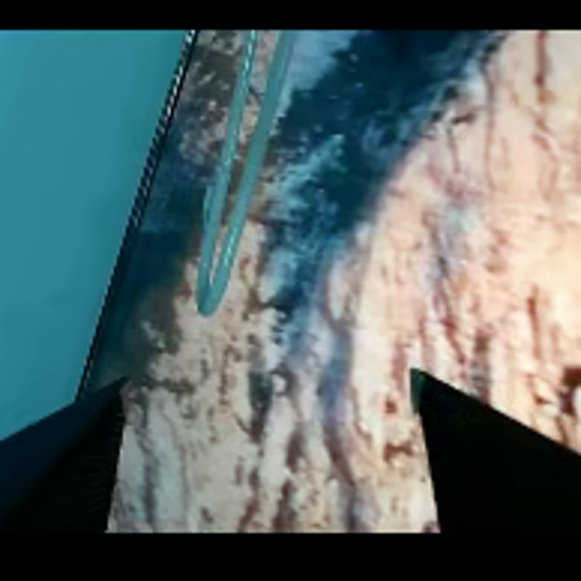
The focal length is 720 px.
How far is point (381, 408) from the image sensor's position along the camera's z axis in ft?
1.047

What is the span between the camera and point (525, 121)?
299 millimetres

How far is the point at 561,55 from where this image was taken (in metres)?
0.294

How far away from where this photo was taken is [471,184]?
0.307m

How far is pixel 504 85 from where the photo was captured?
305 mm

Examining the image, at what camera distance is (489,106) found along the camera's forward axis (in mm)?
308

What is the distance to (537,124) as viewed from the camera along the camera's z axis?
296 mm
